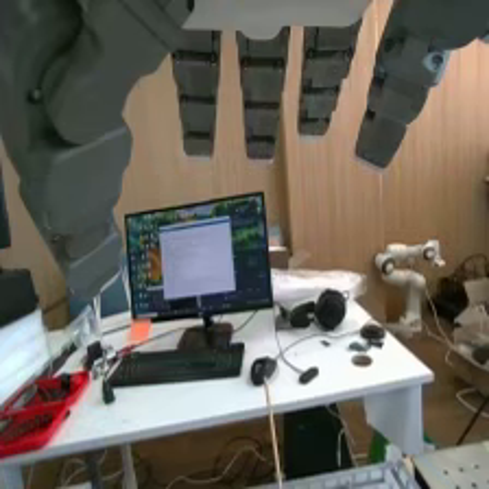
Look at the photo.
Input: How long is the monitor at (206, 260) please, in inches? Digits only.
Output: 20.9
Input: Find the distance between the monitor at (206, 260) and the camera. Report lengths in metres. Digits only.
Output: 1.124
